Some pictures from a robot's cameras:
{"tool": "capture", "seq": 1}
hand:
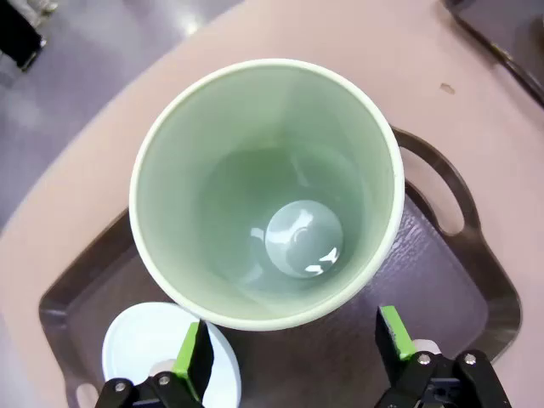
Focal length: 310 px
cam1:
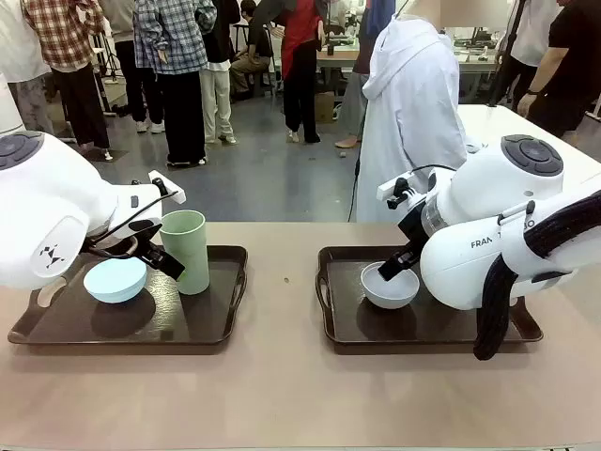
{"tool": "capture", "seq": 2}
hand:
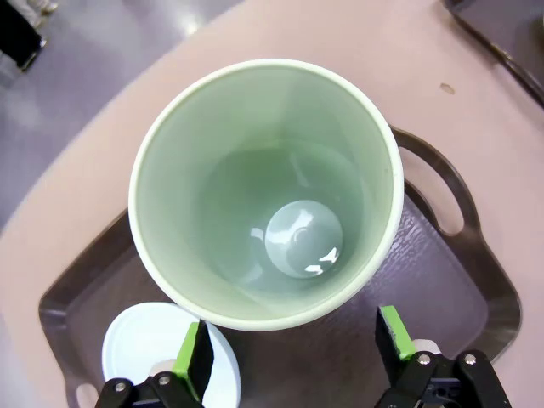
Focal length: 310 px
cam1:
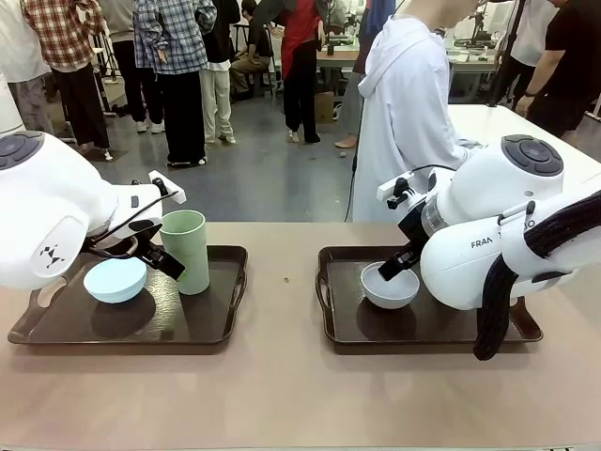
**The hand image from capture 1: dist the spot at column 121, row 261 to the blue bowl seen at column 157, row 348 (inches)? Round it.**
Approximately 3 inches.

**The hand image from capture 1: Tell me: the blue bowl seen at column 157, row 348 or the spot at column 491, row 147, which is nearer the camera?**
The blue bowl seen at column 157, row 348.

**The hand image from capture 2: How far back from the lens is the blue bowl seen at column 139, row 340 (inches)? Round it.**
Approximately 9 inches.

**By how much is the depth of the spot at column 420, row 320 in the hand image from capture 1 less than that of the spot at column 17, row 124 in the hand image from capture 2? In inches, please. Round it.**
48 inches.

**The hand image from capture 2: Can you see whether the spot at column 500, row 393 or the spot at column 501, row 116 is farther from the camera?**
The spot at column 501, row 116.

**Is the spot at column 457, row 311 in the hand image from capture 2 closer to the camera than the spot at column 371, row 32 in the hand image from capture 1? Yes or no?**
Yes.

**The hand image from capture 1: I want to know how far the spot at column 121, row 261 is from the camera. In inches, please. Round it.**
Approximately 10 inches.

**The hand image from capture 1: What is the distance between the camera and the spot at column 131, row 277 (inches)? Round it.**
Approximately 10 inches.

